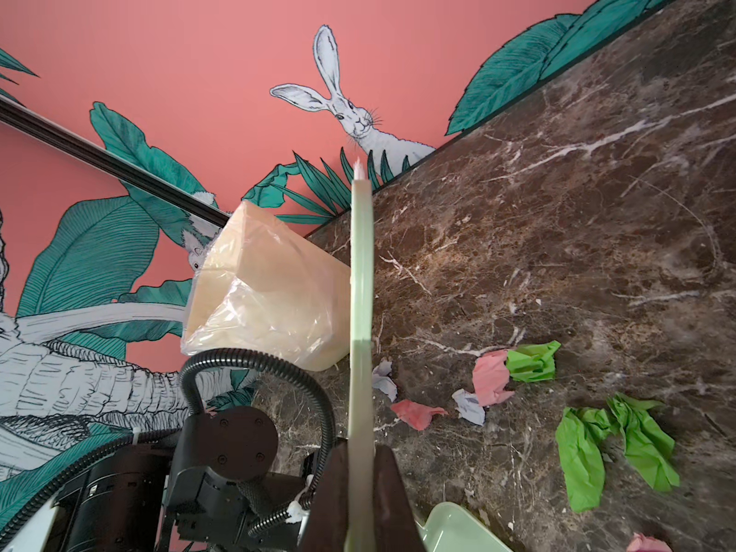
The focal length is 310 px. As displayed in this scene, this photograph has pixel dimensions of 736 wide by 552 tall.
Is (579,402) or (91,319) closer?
(579,402)

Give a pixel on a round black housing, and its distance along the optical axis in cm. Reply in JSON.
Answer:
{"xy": [229, 447], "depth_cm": 22.7}

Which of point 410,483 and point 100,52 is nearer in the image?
point 410,483

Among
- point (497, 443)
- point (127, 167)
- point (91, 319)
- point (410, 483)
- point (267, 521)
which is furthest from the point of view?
point (127, 167)

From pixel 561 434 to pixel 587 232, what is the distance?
0.694ft

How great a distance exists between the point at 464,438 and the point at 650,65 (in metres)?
0.47

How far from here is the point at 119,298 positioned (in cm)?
73.0

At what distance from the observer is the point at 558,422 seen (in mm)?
319

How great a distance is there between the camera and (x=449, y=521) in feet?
1.18

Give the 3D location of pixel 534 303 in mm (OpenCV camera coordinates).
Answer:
(201, 32, 381)

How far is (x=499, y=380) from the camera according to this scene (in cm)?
35.9

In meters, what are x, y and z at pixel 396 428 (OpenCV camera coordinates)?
(0.042, 0.213, 0.459)

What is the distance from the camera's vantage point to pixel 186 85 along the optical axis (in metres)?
0.61

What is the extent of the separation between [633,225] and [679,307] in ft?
0.30

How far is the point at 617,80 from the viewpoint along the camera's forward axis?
0.41 metres

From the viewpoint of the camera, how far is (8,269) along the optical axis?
0.61 meters

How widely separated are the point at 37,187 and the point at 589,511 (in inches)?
43.10

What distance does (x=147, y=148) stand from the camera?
0.75 metres
